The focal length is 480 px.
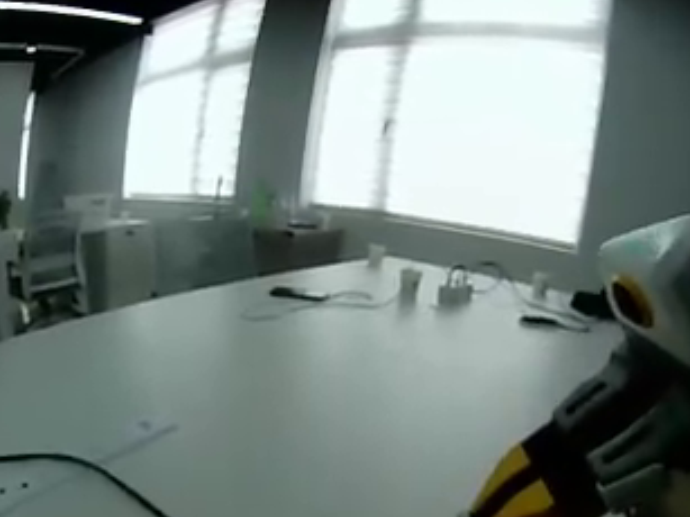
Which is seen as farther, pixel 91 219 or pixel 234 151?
pixel 234 151

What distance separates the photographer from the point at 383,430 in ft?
2.053

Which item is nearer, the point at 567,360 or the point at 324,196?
the point at 567,360

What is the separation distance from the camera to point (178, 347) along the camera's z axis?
912 mm

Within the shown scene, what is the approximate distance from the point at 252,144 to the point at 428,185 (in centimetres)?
143.8

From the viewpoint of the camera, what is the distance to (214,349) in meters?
0.918

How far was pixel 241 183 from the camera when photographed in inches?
139.90

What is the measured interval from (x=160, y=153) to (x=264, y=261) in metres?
2.210

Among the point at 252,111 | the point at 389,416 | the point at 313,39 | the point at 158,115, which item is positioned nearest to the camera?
the point at 389,416

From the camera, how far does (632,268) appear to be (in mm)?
175

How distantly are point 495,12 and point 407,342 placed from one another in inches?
90.63

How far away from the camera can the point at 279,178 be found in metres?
3.324

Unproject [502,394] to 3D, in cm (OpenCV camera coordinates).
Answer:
(27.1, 23.3, 76.7)

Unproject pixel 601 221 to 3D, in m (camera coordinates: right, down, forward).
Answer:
(1.261, -0.237, 2.152)

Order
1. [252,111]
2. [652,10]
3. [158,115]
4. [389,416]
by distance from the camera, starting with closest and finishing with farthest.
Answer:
[389,416], [652,10], [252,111], [158,115]

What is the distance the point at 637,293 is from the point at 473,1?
2918 mm

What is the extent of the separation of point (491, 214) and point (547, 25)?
116.9 cm

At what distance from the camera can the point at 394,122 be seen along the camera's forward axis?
9.423ft

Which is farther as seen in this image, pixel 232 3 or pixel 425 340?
pixel 232 3

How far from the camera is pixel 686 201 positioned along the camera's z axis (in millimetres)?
1882

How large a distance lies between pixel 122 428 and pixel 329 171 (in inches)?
106.80

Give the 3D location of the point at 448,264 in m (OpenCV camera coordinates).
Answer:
(0.582, 0.027, 2.662)

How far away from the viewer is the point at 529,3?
92.17 inches
